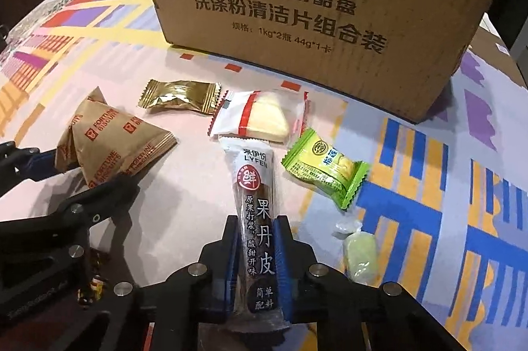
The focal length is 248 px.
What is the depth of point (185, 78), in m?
0.189
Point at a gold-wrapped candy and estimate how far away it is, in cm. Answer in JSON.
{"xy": [181, 95], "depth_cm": 16.8}
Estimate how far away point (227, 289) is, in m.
0.072
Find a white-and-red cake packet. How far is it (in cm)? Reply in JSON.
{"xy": [260, 117], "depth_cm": 15.1}
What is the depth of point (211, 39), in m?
0.181
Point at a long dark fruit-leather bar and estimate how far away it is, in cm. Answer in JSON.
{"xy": [256, 226], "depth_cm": 10.9}
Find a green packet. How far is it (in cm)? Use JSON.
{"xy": [324, 172], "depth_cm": 13.0}
